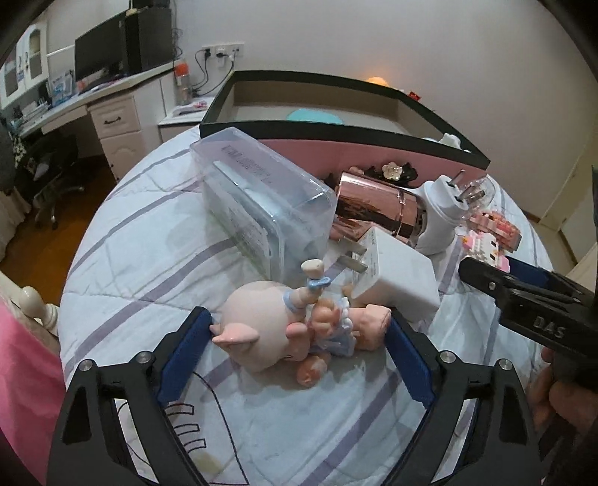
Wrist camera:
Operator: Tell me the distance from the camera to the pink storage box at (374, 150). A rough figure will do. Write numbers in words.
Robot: Fifteen centimetres
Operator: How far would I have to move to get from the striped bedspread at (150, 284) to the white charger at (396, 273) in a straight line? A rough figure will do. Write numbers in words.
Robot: Fourteen centimetres
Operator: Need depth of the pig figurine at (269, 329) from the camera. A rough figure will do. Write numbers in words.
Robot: Eight centimetres
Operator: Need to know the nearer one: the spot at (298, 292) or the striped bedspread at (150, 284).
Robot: The spot at (298, 292)
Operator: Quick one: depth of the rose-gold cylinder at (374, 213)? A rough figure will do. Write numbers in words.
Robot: Thirteen centimetres
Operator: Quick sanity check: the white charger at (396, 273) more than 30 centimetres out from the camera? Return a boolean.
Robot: False
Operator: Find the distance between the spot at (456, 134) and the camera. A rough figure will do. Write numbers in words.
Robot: Twenty-one centimetres
